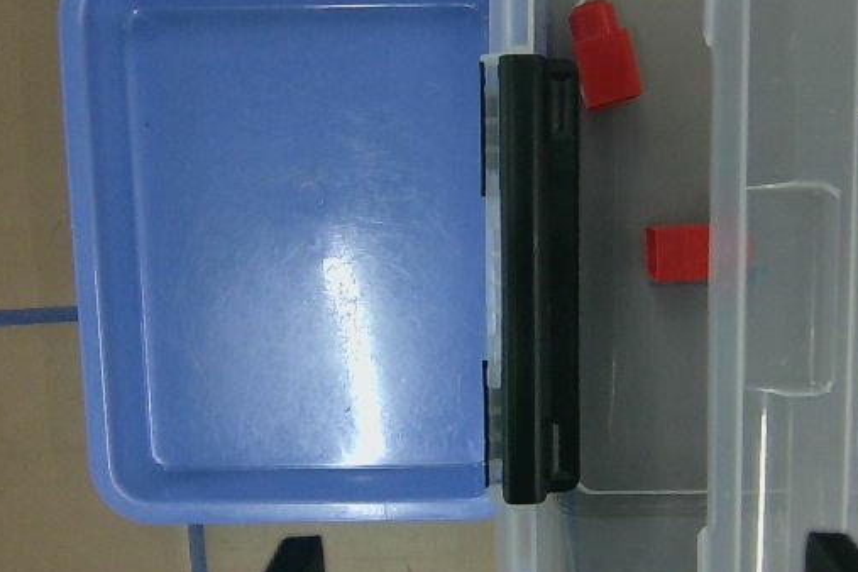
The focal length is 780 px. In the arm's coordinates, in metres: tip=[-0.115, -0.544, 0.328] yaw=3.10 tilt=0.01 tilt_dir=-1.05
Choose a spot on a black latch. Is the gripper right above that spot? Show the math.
Black latch: at (540, 88)
Going straight down, the gripper lands at: (541, 366)
Gap right in the picture ≈ 0.000 m
Gap up in the picture ≈ 0.110 m
Picture right, in the arm's axes = (cos(yaw), sin(yaw)) = (cos(3.10), sin(3.10)) = (-0.999, 0.042)
Picture up, in the arm's axes = (-sin(yaw), cos(yaw)) = (-0.042, -0.999)
Move = gap right × picture right + gap up × picture up = 0.000 × (-0.999, 0.042) + 0.110 × (-0.042, -0.999) = (-0.005, -0.110) m
Target = tip + move = (-0.115, -0.544) + (-0.005, -0.110) = (-0.120, -0.654) m
Distance to move = √((-0.005)² + (-0.110)²) = 0.110 m
Lined up (within 0.02 m)? 0.110 ≥ 0.02, so no
